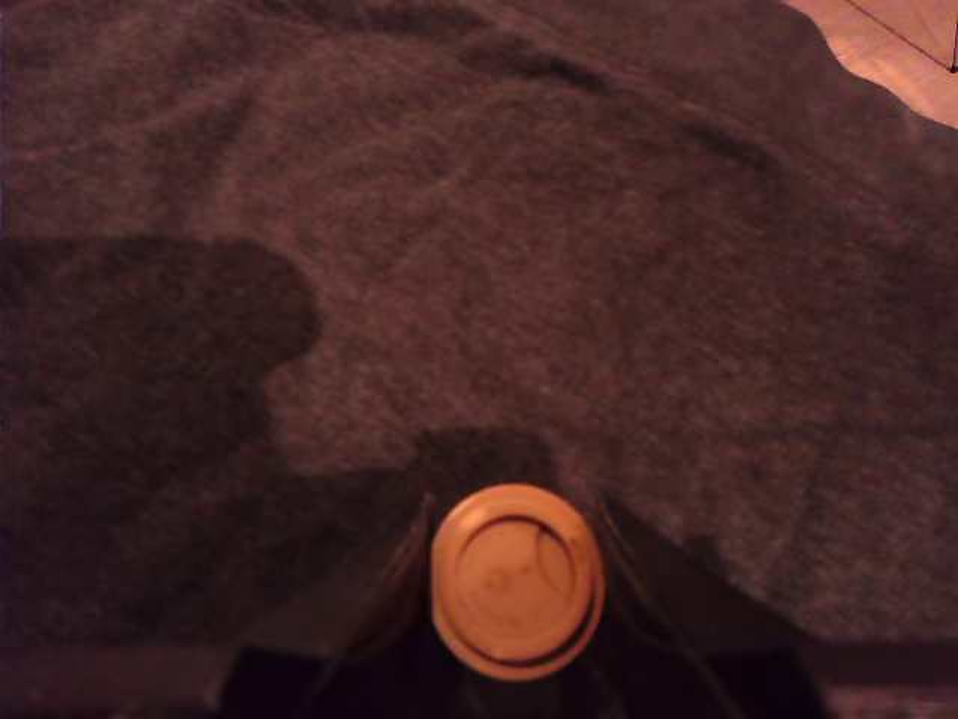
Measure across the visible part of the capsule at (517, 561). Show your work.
True span: about 2.8 cm
Opposite edges: (517, 484), (517, 680)
Span in pixels = 680 - 484 = 196 px
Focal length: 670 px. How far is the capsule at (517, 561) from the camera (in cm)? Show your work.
Distance from the camera = focal length * true span / span in pixels = 670 * 2.8 / 196 = 9.6 cm
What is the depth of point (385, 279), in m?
0.17
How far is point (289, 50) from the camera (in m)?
0.20
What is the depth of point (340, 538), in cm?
13.9
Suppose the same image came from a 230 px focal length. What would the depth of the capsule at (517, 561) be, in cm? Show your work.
Distance from the camera = focal length * true span / span in pixels = 230 * 2.8 / 196 = 3.3 cm
